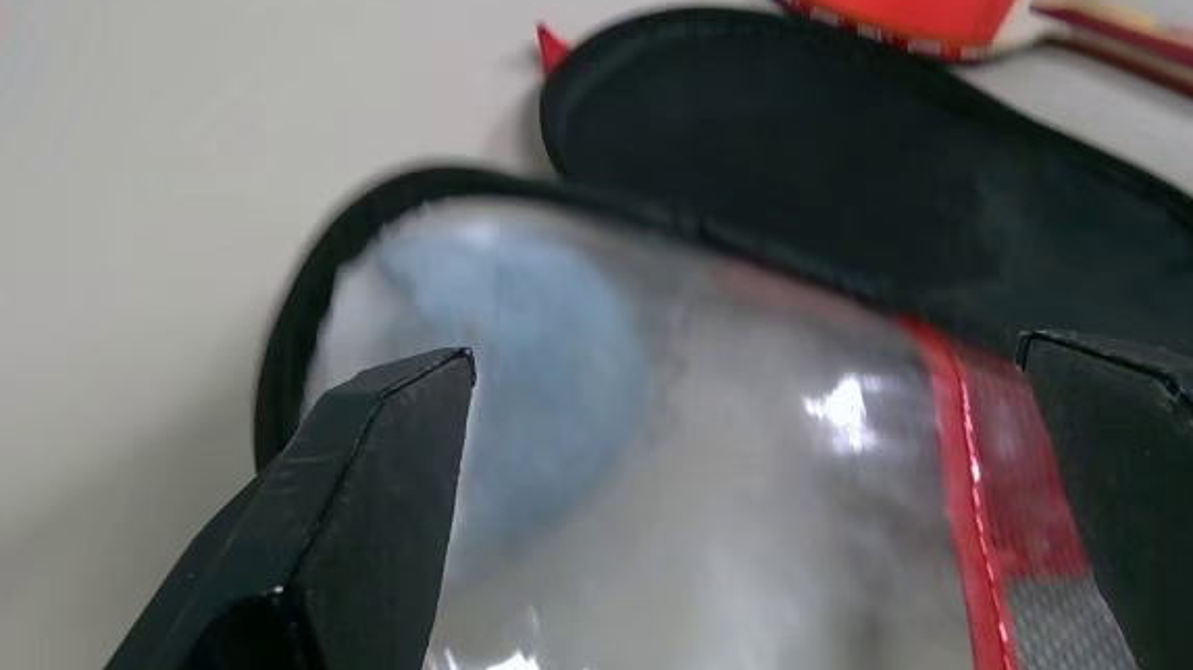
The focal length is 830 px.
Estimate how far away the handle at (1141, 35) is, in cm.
37.1
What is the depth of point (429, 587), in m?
0.086
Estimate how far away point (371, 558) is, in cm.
7.1
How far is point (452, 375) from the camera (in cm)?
10.0
